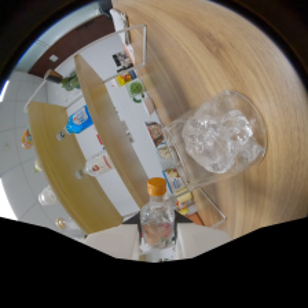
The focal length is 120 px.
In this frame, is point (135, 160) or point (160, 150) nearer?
point (135, 160)

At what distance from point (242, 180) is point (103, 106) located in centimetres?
27.4

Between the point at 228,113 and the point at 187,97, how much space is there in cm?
13.6

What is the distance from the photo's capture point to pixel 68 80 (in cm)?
14.1

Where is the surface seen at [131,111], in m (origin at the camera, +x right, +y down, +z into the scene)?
(-0.381, -0.716, 1.900)

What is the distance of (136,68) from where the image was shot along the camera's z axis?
320 millimetres

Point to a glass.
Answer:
[222,132]

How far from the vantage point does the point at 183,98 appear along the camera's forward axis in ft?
0.687

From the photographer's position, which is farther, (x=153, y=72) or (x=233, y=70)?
(x=153, y=72)

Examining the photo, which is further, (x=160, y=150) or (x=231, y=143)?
(x=160, y=150)

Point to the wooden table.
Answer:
(227, 48)

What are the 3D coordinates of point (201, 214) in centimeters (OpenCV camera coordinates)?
(27.3, 34.9, 59.3)

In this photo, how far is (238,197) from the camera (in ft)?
0.492

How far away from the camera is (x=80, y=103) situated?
5.848ft

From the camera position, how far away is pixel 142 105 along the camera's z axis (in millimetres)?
1892

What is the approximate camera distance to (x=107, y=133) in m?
0.181

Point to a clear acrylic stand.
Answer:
(210, 208)

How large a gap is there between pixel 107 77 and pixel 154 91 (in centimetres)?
195.4

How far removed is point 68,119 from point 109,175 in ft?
6.290

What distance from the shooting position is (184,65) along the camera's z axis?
0.440 feet
